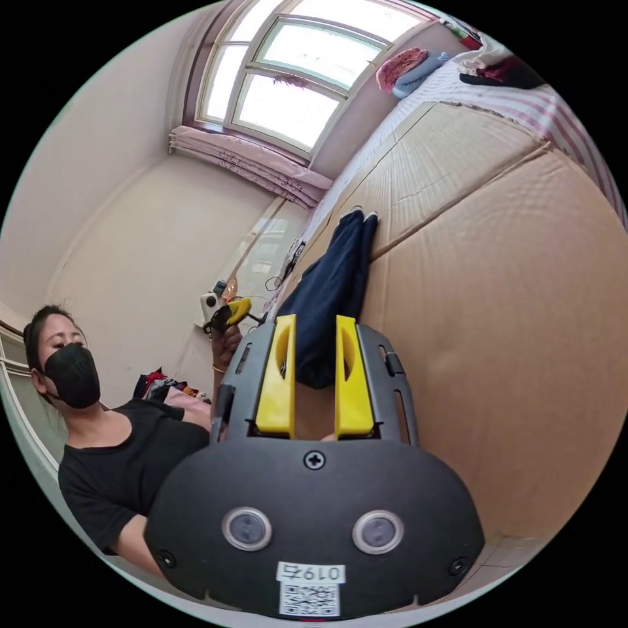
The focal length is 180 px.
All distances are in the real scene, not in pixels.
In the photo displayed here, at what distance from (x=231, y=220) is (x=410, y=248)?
2654 millimetres

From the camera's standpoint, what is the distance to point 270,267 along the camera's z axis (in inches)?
82.63

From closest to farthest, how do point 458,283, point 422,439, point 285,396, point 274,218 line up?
point 285,396 < point 422,439 < point 458,283 < point 274,218

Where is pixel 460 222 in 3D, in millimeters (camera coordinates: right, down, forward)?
(146, -96, 135)

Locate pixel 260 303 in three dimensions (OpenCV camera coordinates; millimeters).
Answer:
(-571, -160, 1853)

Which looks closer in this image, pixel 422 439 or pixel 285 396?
pixel 285 396

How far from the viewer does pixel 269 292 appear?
188.5cm

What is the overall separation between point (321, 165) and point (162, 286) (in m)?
2.576

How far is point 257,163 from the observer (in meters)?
2.095

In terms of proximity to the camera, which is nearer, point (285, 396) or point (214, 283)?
point (285, 396)

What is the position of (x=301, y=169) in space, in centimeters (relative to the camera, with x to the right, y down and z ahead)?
(-19.5, -210.4, 210.1)

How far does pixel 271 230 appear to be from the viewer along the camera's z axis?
2.297m

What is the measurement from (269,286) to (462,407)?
1.834m

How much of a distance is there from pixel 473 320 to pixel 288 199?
3068 millimetres

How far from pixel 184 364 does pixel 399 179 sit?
214.5cm

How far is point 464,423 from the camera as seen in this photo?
0.083 meters

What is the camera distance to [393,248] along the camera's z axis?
0.781 feet

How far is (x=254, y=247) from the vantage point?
2.132m

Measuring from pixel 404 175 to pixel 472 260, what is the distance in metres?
0.296

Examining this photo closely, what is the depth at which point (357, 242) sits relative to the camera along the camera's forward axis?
0.983ft

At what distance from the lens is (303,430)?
267 mm

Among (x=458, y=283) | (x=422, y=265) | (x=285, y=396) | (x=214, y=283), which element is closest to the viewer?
(x=285, y=396)

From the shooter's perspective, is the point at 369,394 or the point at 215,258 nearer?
the point at 369,394
